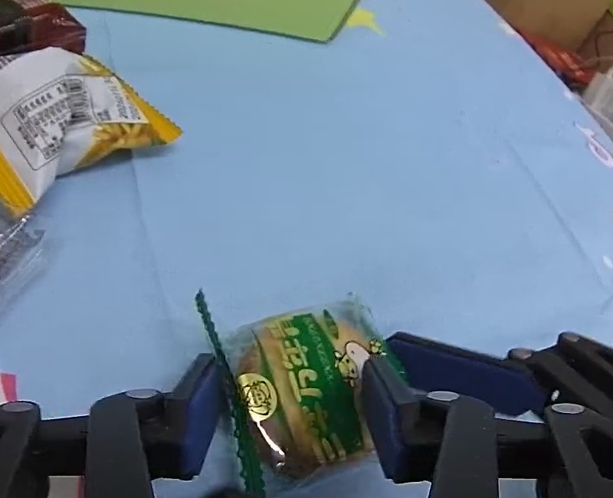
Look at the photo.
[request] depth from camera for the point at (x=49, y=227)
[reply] Around 17.9 cm
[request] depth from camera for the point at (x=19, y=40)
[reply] Around 19.4 cm
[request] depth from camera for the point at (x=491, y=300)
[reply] Around 25.6 cm
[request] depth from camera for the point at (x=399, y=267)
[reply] Around 24.3 cm
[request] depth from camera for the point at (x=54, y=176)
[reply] Around 17.3 cm
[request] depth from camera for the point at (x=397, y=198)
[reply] Around 27.3 cm
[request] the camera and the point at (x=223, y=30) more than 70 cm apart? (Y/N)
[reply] N
